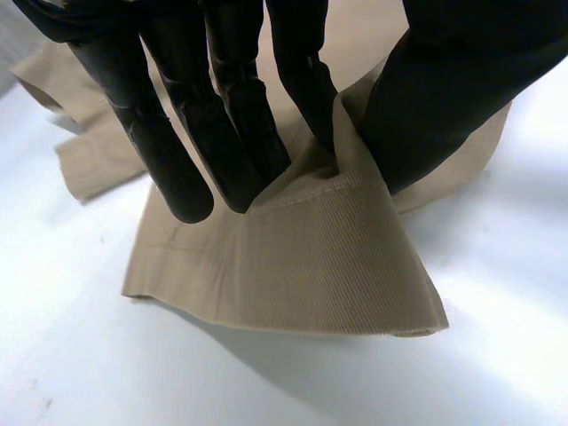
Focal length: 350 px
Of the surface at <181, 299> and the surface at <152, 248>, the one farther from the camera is the surface at <152, 248>.
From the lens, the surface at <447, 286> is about 0.18 m away.
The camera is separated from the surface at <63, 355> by 0.24 m.
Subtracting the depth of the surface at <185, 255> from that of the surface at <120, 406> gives -0.04 m.
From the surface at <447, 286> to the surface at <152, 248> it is 0.21 m.
